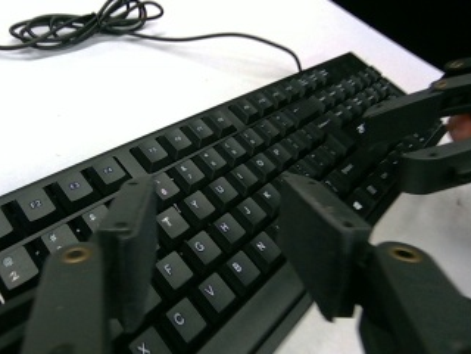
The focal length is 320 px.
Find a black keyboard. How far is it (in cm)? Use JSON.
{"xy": [228, 301], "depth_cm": 14.3}
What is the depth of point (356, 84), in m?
0.302
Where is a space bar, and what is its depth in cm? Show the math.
Position in the image: (239, 337)
Opposite edges: (242, 306), (268, 332)
Apparent size = √((268 − 242)² + (332 − 306)²) = 37 px
True size ≈ 1.6 cm
Distance = focal length × true size / apparent size = 320 × 1.6 / 37 = 13.8 cm
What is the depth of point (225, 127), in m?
0.210
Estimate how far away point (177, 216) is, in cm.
16.0
